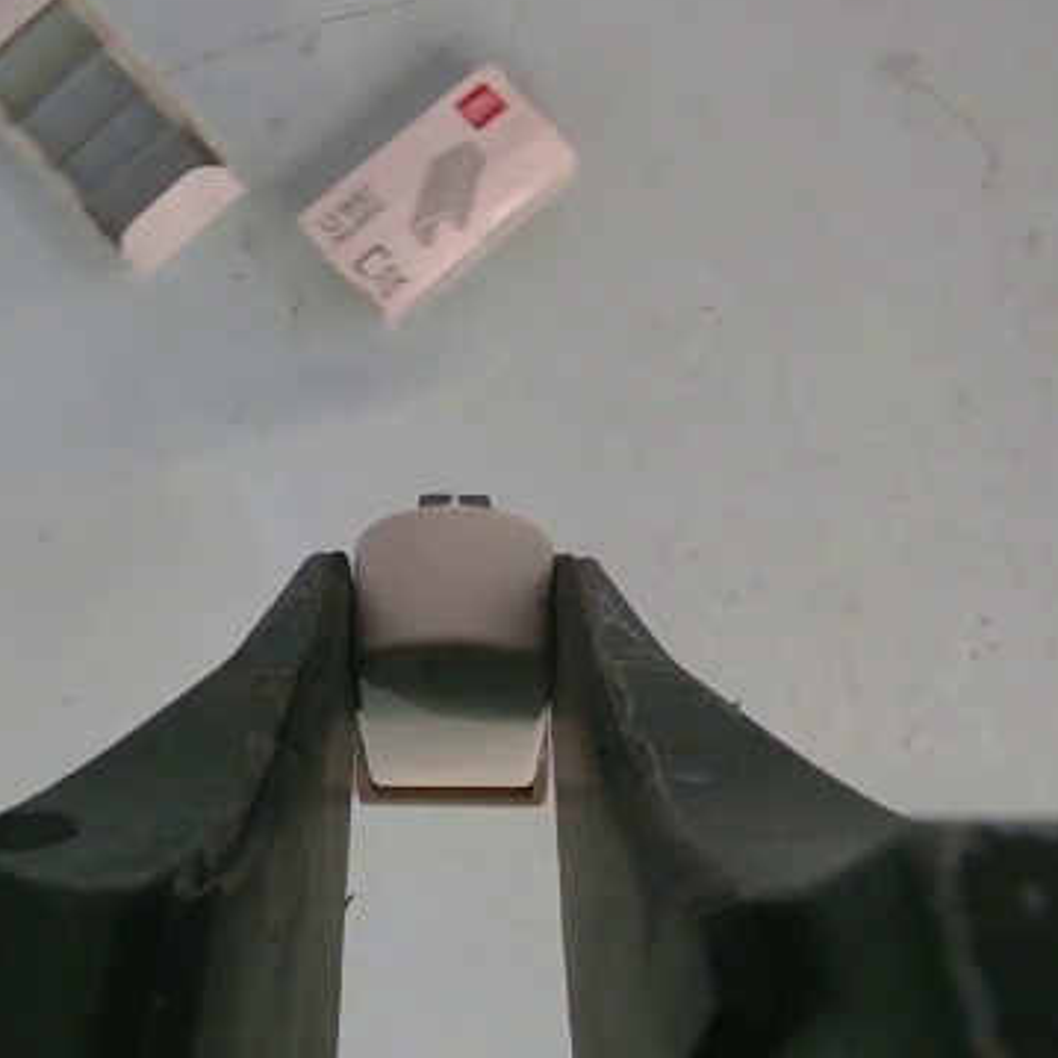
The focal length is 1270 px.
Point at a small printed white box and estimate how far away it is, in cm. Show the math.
Position in the image: (475, 160)
Edge pixels: (342, 275), (536, 113)
Span in pixels = √((536 - 342)² + (275 - 113)²) = 253 px
Real span ≈ 5.3 cm
Distance from the camera = focal length · real span / span in pixels = 1270 · 5.3 / 253 = 26.6 cm
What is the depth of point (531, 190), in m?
0.27
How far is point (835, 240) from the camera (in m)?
0.30
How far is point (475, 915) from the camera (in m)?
0.30
